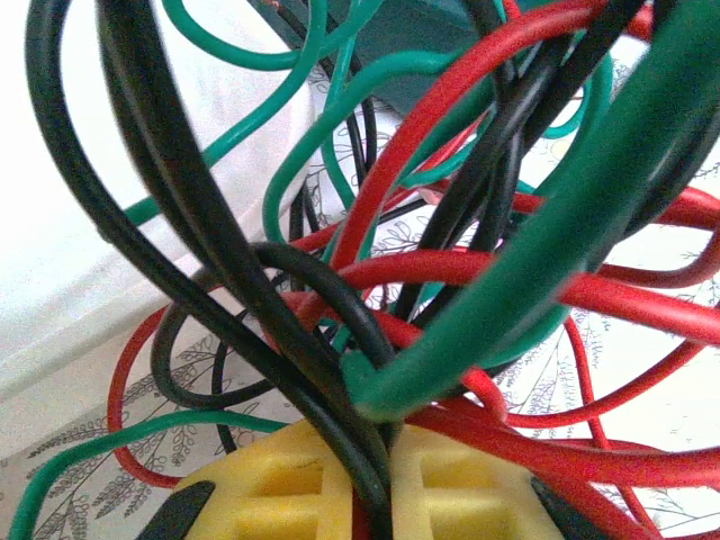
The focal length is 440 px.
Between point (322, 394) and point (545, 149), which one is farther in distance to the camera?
point (545, 149)

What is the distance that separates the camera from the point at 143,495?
13.0 cm

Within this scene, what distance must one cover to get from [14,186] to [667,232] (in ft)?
0.858

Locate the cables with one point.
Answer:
(449, 270)

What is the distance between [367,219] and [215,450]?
0.107 metres

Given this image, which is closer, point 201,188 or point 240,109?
point 201,188

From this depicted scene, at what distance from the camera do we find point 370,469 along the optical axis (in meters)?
0.062

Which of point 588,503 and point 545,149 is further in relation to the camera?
point 545,149

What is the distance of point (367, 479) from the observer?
2.43 inches

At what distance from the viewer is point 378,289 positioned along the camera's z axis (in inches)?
6.31

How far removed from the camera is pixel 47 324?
145mm

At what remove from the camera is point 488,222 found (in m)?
0.065

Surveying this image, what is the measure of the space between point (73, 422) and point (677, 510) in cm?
19.4

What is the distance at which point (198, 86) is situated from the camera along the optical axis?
184 millimetres

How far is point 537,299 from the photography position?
0.039m

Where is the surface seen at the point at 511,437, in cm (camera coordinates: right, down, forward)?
(2.1, 2.3, 6.1)

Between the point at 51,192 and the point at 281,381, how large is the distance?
0.511ft

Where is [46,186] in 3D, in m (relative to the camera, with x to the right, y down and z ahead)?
(-0.122, -0.033, 0.167)
